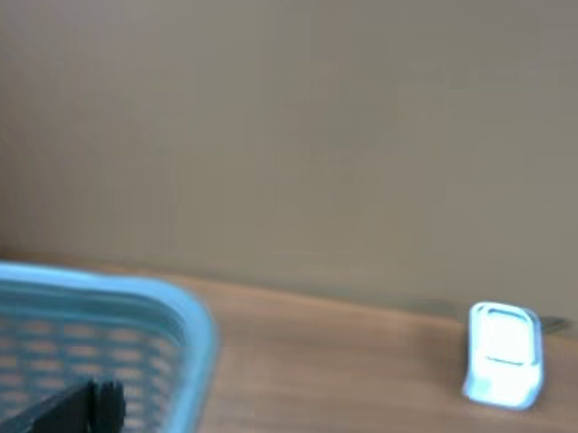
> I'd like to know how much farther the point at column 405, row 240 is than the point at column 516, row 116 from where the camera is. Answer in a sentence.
Relative to the point at column 516, row 116, the point at column 405, row 240 is further back by 13.8 centimeters.
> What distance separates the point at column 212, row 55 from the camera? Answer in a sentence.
The point at column 212, row 55 appears at a camera distance of 61.0 centimeters.
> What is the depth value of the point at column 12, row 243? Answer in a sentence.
The distance from the camera to the point at column 12, row 243 is 85.2 centimeters.
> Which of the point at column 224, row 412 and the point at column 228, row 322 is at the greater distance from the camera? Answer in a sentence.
Of the point at column 224, row 412 and the point at column 228, row 322, the one with the larger depth is the point at column 228, row 322.
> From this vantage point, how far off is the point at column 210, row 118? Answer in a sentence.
The camera sees the point at column 210, row 118 at a depth of 65.8 centimeters.
